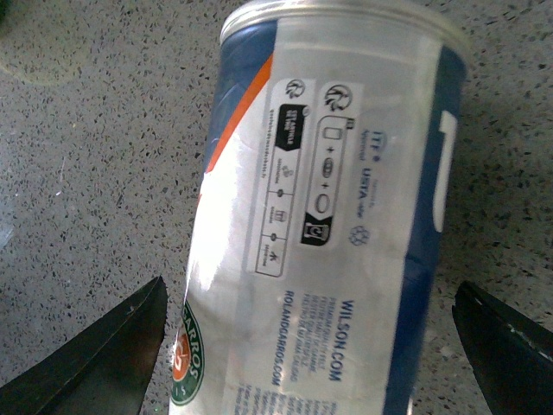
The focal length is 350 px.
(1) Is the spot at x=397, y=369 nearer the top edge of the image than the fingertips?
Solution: No.
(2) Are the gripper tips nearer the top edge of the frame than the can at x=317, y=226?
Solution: No.
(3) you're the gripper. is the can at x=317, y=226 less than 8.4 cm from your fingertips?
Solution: Yes.
